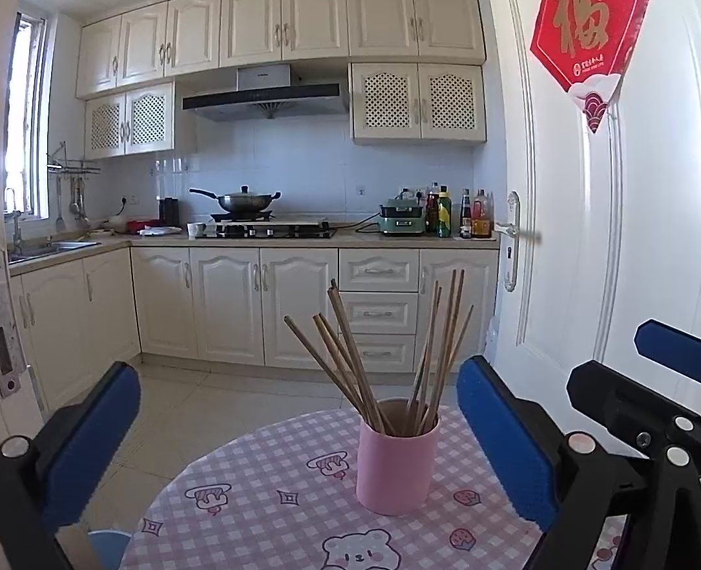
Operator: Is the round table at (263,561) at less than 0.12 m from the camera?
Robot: nope
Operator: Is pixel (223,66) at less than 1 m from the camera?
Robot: nope
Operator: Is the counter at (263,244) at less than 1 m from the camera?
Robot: nope
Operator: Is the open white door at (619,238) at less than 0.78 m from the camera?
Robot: yep
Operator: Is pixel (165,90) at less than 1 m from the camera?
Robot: nope
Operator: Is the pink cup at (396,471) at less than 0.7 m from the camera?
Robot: yep
